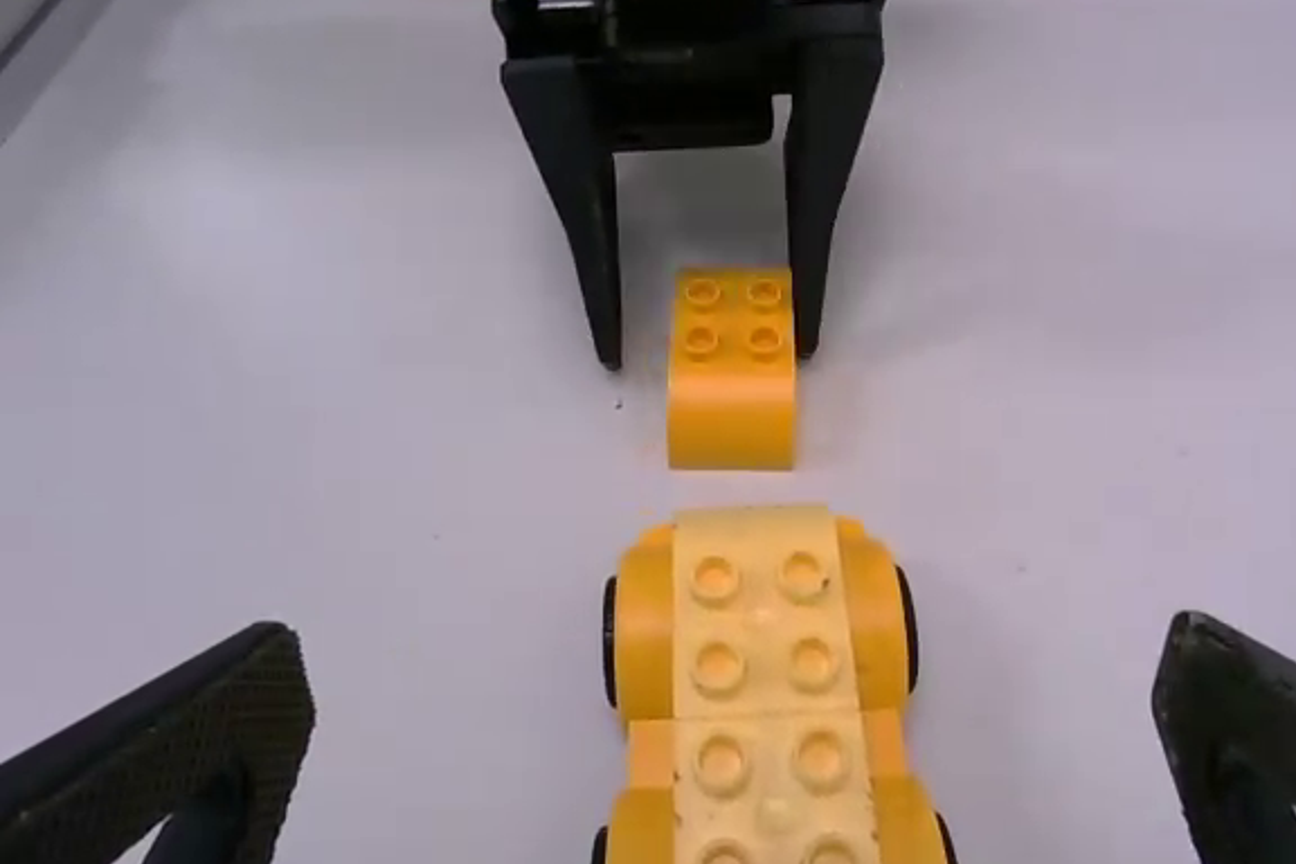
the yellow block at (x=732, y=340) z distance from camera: 0.22 meters.
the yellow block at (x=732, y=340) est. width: 0.03 meters.
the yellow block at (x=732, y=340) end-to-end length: 0.05 meters.
